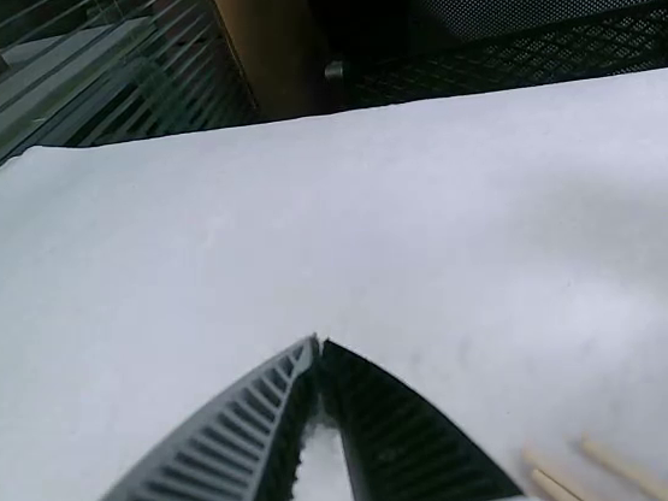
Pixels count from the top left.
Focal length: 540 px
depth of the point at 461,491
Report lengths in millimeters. It's 84 mm away.
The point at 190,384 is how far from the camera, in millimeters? It's about 289 mm away.
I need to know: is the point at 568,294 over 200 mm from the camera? Yes.
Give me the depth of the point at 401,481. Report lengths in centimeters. Around 8.8 cm.
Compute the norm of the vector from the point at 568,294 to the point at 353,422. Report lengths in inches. 7.9 in
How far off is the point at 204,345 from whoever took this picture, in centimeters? I'd estimate 30.9 cm.
